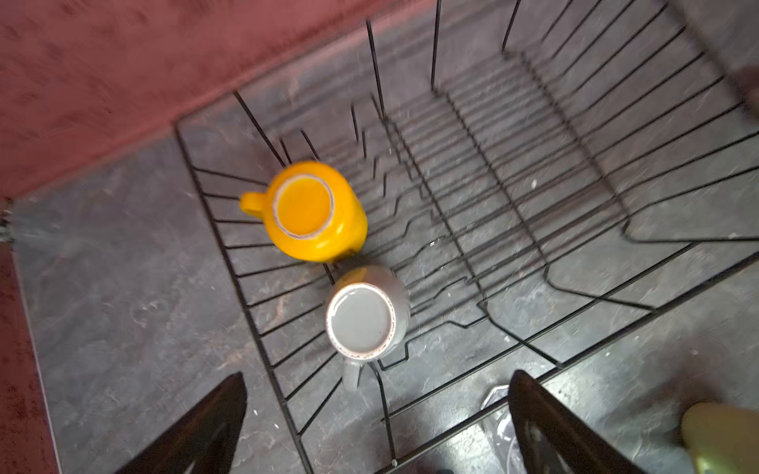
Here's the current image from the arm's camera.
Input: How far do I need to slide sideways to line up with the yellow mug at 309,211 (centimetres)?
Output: 5.4 cm left
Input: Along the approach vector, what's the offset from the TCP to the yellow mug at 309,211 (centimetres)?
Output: 13.8 cm
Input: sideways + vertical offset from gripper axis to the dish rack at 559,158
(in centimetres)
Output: 23.4 cm right and 1.6 cm up
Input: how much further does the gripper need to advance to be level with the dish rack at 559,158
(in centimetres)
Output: 28.1 cm
